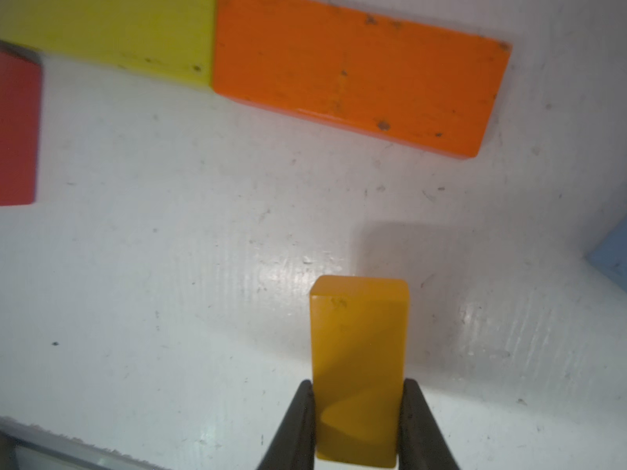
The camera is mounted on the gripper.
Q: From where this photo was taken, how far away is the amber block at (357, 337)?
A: ~75 mm
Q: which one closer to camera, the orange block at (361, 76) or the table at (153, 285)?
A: the orange block
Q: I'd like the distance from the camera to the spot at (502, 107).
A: ~80 mm
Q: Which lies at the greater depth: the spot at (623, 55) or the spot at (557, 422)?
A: the spot at (557, 422)
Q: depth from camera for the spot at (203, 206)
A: ~115 mm
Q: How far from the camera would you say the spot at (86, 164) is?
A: ~126 mm
